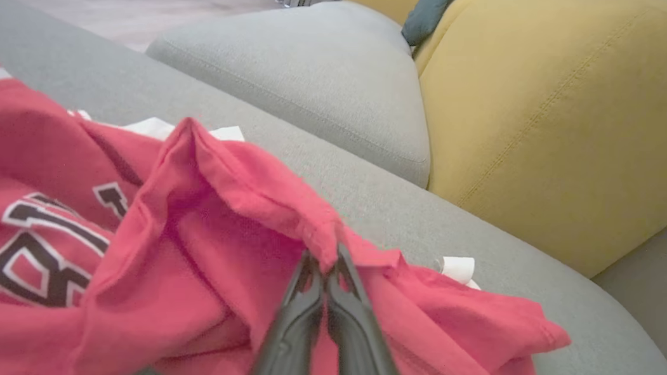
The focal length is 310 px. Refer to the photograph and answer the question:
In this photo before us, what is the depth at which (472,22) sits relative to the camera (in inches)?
38.44

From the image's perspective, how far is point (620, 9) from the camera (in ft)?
1.335

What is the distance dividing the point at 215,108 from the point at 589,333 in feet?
1.378

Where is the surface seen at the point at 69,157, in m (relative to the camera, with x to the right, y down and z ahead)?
(-0.118, -0.014, 0.135)

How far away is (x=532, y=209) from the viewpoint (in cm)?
48.3

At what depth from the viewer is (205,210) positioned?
0.130 metres

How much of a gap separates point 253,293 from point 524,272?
0.306 meters

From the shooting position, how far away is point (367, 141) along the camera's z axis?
0.547 metres

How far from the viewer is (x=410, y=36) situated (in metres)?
1.720

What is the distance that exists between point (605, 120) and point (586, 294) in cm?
22.3

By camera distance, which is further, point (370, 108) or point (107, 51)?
point (370, 108)

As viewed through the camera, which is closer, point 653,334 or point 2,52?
point 2,52

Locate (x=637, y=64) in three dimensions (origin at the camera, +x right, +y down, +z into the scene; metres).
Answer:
(0.359, -0.146, 0.385)

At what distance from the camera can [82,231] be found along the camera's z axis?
4.52 inches

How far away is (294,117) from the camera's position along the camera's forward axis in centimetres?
53.6

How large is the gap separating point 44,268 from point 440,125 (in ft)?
2.400

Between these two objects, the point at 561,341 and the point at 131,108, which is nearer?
the point at 561,341
